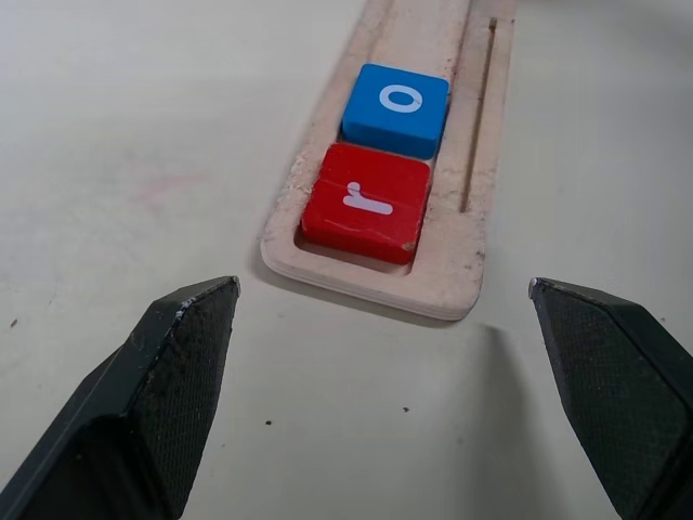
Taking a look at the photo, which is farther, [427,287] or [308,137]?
[308,137]

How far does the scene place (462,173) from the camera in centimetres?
13.3

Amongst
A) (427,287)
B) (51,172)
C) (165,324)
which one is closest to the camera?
(165,324)

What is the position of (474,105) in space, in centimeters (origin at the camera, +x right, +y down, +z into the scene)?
(4.5, -5.5, 15.0)

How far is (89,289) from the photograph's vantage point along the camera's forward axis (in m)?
0.114

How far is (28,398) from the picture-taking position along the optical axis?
10.0 cm

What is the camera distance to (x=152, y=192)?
0.132 m

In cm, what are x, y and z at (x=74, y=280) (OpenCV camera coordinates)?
(-7.5, 0.5, 11.6)

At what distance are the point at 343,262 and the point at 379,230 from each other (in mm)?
13

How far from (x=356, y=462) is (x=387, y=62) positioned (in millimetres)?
140

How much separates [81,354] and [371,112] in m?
0.108

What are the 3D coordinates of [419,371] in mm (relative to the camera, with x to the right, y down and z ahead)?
(18, 27, 107)

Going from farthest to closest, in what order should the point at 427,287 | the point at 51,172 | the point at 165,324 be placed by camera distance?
the point at 51,172 → the point at 427,287 → the point at 165,324

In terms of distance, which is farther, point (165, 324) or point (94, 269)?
point (94, 269)

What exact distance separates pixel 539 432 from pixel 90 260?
0.413 ft

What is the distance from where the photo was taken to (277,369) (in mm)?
105

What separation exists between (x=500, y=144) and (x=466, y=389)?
87 mm

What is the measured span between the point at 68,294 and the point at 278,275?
0.056 m

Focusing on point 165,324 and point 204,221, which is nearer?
point 165,324

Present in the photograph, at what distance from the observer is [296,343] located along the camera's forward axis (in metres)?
0.109

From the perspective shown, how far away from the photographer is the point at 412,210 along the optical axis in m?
0.117

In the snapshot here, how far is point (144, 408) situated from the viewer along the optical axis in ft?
0.196

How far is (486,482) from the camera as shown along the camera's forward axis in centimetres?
9.4
